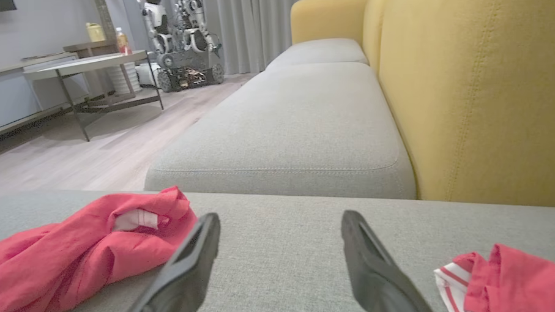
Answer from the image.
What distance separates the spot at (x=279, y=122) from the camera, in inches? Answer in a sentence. The camera is separated from the spot at (x=279, y=122) by 28.1 inches.
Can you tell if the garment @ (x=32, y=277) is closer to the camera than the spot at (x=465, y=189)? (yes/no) Yes.
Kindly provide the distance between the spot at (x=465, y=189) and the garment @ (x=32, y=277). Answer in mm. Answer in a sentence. Between the spot at (x=465, y=189) and the garment @ (x=32, y=277), the distance is 546 millimetres.
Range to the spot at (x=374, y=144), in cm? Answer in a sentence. In this image, the depth of the spot at (x=374, y=144) is roughly 60.1 centimetres.
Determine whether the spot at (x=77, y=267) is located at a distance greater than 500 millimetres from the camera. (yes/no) No.
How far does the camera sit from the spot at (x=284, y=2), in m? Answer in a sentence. The distance between the lens and the spot at (x=284, y=2) is 3.492 metres.
